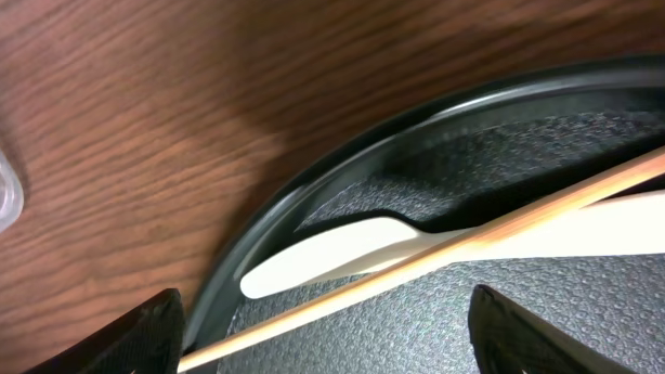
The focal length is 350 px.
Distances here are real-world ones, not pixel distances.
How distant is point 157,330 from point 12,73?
175 mm

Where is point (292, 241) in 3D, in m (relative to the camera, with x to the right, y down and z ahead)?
(-0.017, 0.024, 0.153)

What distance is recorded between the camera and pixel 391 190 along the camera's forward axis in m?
0.141

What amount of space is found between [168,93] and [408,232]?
12.1 centimetres

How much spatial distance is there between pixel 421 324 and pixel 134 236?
14.3 centimetres

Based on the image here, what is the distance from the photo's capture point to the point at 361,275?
14.7 centimetres

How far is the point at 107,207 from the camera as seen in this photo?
0.173 metres

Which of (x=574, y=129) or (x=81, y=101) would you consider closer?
(x=574, y=129)

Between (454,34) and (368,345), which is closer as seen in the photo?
(454,34)

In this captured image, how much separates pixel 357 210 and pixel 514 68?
0.079m

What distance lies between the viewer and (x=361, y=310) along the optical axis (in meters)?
0.154

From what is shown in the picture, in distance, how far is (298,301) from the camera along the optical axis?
0.159m

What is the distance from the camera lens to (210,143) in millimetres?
156

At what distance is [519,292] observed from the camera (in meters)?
0.140

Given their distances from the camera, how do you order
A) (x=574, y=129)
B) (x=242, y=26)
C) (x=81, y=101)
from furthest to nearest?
1. (x=81, y=101)
2. (x=242, y=26)
3. (x=574, y=129)

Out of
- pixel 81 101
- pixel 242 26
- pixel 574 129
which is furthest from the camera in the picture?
pixel 81 101

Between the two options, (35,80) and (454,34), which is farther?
(35,80)

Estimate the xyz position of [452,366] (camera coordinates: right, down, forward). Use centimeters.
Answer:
(5.1, 7.7, 15.1)

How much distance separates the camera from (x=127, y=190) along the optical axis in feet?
0.555

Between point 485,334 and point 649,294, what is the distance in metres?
0.093

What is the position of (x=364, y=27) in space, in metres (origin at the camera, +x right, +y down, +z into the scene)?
(0.012, -0.061, 0.135)

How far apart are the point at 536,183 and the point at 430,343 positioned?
0.078 metres

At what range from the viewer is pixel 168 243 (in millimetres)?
170
